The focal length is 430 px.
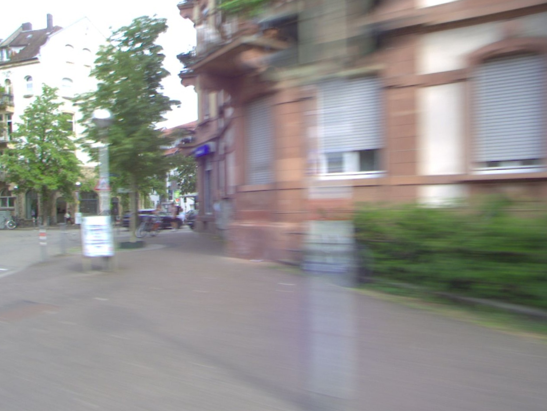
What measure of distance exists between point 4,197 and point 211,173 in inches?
1354

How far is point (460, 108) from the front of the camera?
27.1 ft

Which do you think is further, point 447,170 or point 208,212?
point 208,212

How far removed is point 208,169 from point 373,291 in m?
16.7

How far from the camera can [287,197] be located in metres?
9.53

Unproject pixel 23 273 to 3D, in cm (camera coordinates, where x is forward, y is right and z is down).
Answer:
(1009, -604, 156)

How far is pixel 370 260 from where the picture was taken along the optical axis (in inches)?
273

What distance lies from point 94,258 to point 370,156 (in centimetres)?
790

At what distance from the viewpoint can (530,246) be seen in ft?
16.7

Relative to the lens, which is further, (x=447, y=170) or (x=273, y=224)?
(x=273, y=224)

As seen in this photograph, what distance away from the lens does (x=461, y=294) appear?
5611mm

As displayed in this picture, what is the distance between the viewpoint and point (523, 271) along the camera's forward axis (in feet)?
16.0

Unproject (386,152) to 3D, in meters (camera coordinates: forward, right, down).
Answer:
(8.65, 2.22, -1.01)

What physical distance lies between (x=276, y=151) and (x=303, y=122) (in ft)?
2.85

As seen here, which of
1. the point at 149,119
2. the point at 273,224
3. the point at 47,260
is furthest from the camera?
the point at 149,119

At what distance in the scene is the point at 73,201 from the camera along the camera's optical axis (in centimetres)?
4321

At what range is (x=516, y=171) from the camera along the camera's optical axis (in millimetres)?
8086

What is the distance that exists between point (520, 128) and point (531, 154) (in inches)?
19.0

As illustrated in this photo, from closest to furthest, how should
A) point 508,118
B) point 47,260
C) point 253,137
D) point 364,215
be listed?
point 364,215 → point 508,118 → point 253,137 → point 47,260

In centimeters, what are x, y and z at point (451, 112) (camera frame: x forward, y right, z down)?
(833, 333, -168)

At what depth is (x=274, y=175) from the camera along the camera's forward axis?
9.80 m

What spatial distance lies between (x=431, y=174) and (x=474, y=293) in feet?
11.4

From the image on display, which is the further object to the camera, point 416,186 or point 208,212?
point 208,212
